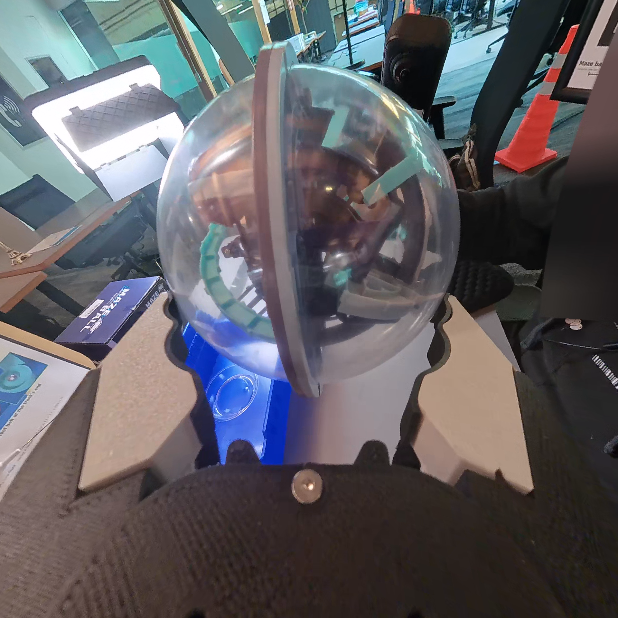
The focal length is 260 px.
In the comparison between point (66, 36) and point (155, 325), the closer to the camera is point (155, 325).
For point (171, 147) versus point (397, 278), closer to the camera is point (397, 278).
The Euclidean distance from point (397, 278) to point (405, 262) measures 0.7 cm.
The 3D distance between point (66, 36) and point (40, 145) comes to 211.3 cm.
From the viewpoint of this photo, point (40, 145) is 370.5 cm away.
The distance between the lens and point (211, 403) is 49.7 cm.
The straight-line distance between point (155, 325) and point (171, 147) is 73.2 cm.
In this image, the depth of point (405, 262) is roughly 9.9 cm.
